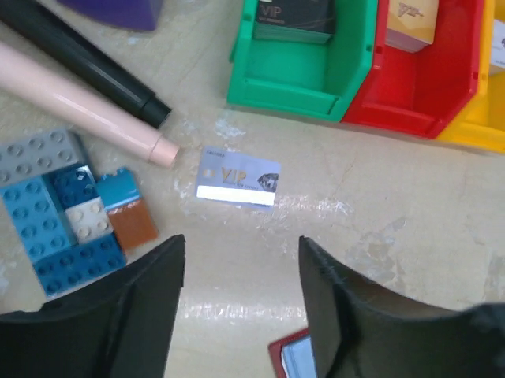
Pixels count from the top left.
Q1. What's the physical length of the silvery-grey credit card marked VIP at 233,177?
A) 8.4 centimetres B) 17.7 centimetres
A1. A

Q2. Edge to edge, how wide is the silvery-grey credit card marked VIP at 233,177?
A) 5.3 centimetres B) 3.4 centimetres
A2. A

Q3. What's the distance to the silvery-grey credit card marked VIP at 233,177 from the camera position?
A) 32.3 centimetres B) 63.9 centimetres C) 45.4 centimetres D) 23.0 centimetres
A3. A

